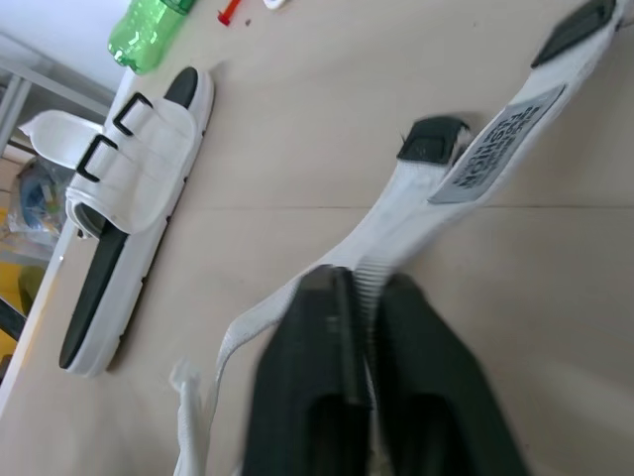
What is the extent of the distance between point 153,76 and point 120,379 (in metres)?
0.444

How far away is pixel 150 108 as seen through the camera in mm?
286

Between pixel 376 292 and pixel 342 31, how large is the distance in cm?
17.8

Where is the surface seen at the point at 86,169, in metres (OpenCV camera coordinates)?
(-0.168, -0.051, 0.276)

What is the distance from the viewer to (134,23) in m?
0.529

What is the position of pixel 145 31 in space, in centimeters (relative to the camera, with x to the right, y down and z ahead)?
(-24.1, -28.8, 52.6)

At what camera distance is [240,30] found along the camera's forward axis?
1.103 ft

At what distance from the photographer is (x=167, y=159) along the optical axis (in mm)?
292

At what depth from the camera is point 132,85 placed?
0.636 m

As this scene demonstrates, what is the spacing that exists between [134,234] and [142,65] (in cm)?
38.3

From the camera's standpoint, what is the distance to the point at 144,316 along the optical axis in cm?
28.2

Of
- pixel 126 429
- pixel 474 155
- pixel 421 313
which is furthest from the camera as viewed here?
pixel 126 429

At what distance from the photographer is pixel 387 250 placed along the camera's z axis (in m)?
0.088

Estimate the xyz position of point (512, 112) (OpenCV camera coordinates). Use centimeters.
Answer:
(5.0, -3.3, 9.9)

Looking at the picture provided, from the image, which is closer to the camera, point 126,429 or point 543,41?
point 543,41

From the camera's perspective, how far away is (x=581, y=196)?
0.093m

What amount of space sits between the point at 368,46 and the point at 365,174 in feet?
0.240

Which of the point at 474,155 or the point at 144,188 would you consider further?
the point at 144,188

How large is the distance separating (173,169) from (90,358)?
15.2 cm

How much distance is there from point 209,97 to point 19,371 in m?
0.518

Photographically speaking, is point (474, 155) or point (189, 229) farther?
point (189, 229)

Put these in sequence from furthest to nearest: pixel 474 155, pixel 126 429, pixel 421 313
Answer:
1. pixel 126 429
2. pixel 474 155
3. pixel 421 313

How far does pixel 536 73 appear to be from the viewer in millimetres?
106
